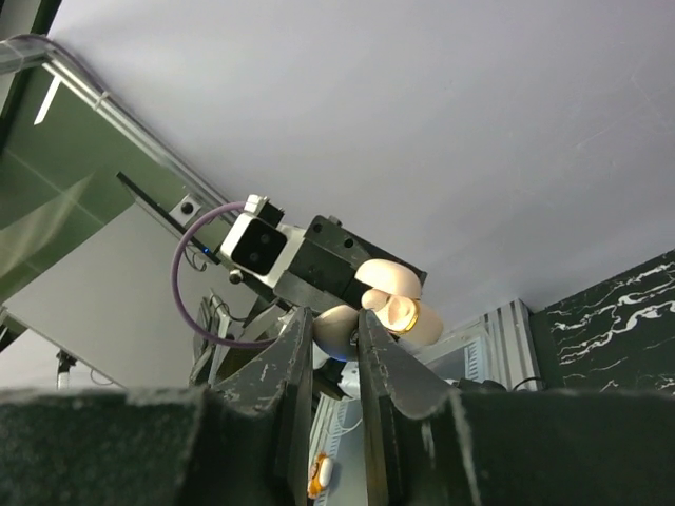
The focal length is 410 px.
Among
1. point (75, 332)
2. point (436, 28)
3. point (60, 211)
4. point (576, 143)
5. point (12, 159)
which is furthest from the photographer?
point (60, 211)

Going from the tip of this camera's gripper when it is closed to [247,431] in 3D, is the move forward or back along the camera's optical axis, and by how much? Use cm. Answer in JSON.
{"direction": "back", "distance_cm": 10.3}

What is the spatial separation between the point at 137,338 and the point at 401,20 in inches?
79.35

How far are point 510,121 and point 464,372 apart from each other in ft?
1.495

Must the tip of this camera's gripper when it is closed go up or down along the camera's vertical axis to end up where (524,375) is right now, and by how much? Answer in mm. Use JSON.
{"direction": "down", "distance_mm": 181}

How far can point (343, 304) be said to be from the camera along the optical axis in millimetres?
291

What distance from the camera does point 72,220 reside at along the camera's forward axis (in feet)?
9.547

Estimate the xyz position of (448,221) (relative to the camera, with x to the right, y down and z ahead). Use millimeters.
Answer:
(193, -64, 744)

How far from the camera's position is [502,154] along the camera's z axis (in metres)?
0.651

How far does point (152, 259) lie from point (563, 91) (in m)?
2.122

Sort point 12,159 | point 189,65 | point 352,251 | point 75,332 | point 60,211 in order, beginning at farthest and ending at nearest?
point 60,211, point 12,159, point 75,332, point 189,65, point 352,251

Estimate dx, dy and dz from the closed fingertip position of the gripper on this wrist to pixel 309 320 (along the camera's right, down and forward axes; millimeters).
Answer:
(-8, 0, -24)

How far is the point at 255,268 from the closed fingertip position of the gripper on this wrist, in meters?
0.210

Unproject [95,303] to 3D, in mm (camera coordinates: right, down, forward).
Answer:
(-1228, 228, 2043)

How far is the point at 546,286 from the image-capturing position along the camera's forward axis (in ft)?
2.544

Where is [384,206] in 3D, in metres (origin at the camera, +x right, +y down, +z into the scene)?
(0.078, -0.094, 0.755)

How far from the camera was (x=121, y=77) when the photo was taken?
72.8 centimetres

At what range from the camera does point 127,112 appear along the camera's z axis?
2.511 ft

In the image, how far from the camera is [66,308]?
1.986 m

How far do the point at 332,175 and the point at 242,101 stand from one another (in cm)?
19.8

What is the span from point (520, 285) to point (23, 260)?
3.810 m

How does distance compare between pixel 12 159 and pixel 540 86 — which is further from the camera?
pixel 12 159

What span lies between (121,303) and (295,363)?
90.48 inches

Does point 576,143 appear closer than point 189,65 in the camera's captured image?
Yes

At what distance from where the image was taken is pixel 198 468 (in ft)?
0.110

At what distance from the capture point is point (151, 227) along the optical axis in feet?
7.412
